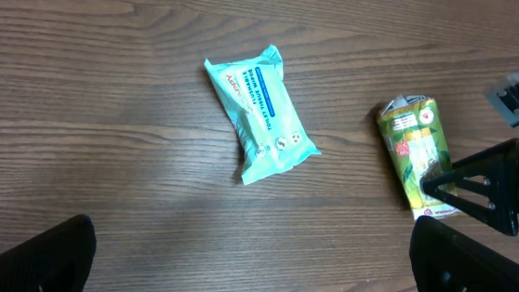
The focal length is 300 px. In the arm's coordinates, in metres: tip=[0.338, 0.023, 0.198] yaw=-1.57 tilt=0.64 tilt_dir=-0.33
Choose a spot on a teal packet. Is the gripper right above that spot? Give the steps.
Teal packet: pixel (247, 79)
Spot straight below the gripper: (194, 190)
Error right in the picture ≈ 0.043 m
Error up in the picture ≈ 0.104 m
Picture right, in the arm's axes = (cos(yaw), sin(yaw)) = (cos(-1.57), sin(-1.57)) = (0.001, -1.000)
Picture up, in the arm's axes = (-sin(yaw), cos(yaw)) = (1.000, 0.001)
Move = error right × picture right + error up × picture up = 0.043 × (0.001, -1.000) + 0.104 × (1.000, 0.001) = (0.104, -0.043) m
Goal = tip + move = (0.338, 0.023) + (0.104, -0.043) = (0.442, -0.020) m
Distance to move = √(0.104² + (-0.043)²) = 0.113 m
Lined up (within 0.02 m)? 0.113 ≥ 0.02, so no
